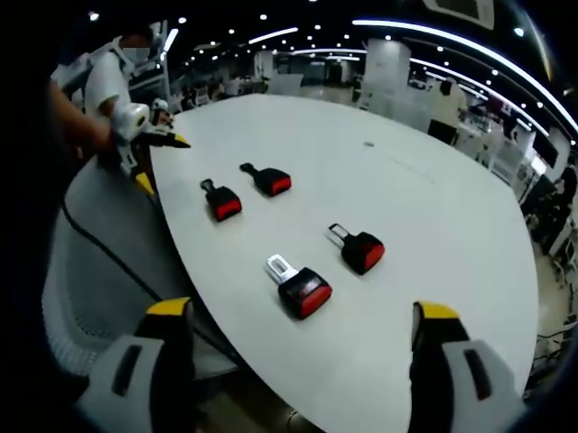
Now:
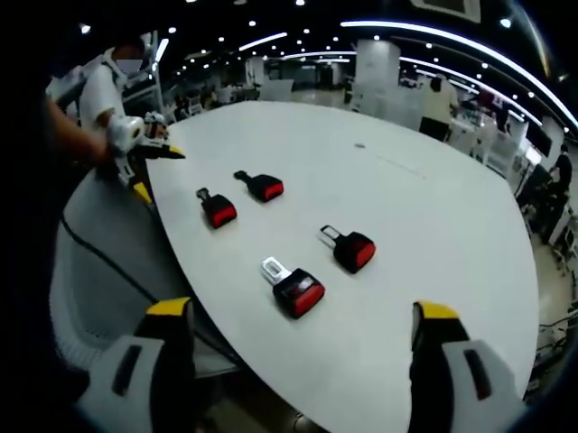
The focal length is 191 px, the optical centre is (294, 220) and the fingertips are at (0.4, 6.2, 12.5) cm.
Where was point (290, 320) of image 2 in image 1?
[295, 321]
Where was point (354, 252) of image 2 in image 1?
[363, 252]
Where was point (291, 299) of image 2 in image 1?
[297, 300]
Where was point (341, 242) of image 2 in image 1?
[350, 241]
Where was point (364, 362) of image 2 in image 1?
[367, 363]
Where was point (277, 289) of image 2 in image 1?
[283, 289]
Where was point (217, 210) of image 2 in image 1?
[221, 203]
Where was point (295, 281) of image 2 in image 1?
[302, 282]
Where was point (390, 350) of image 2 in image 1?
[393, 352]
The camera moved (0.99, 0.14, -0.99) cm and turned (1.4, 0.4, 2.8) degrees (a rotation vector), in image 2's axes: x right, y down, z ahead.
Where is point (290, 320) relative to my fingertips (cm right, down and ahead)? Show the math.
Same point in image 1: (295, 321)
Lens distortion: small
Corrected for the turn = (295, 321) rotated by (-1.4, -0.4, -2.8) degrees = (299, 327)
Shift in x = 299 - 290 = 9 px, too small to triangulate
Depth by eye ≈ 20.3 cm
Right of the camera ≈ -0.5 cm
Down from the camera ≈ 11.8 cm
Offset = (right, down, depth) - fingertips = (-0.5, 11.8, 20.3) - (0.4, 6.2, 12.5) = (-0.9, 5.6, 7.8) cm
Would closing now pinch that exact spot? no
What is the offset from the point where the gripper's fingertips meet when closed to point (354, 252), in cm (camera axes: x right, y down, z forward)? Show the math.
Same point in image 1: (363, 252)
Lens distortion: small
Corrected for the turn = (363, 252) rotated by (-1.4, -0.4, -2.8) degrees = (363, 253)
Shift in x = 363 - 354 = 9 px, too small to triangulate
Depth by eye ≈ 24.4 cm
Right of the camera ≈ 7.9 cm
Down from the camera ≈ 4.3 cm
Offset = (right, down, depth) - fingertips = (7.9, 4.3, 24.4) - (0.4, 6.2, 12.5) = (7.5, -1.9, 11.9) cm
Would closing now pinch that exact spot? no
